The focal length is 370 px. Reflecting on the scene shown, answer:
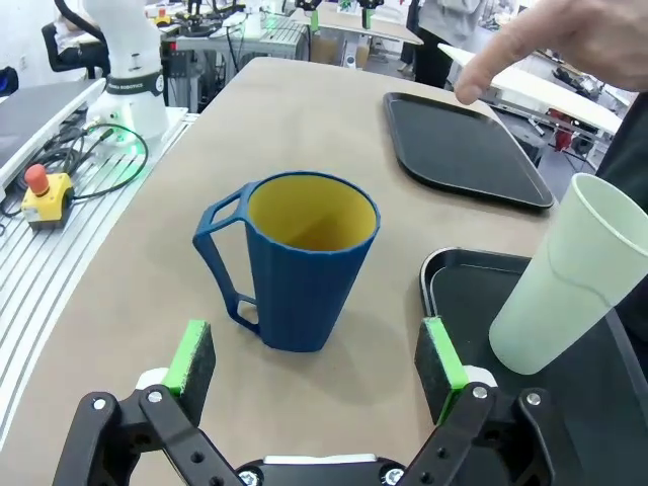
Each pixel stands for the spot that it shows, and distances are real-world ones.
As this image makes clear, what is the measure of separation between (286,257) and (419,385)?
15.6cm

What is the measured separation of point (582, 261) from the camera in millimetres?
190

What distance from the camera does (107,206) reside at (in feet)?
1.830

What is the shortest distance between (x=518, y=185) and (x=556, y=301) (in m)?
0.367

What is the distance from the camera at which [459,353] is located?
0.284 metres

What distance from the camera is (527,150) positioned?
206.1cm

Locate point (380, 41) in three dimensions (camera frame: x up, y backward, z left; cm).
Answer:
(269.6, -408.2, -69.6)

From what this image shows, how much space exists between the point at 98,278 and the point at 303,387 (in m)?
0.206

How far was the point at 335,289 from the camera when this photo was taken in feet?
0.693

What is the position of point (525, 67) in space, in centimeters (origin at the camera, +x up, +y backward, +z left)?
(190.9, -301.8, -206.5)

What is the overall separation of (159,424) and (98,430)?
1.7 cm

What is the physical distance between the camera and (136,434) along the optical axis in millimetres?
85

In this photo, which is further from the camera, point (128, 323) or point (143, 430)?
point (128, 323)

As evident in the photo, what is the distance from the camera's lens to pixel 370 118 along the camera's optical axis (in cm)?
60.6

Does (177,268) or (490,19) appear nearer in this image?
(177,268)

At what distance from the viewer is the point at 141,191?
0.380 meters

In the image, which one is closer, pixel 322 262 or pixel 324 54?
pixel 322 262
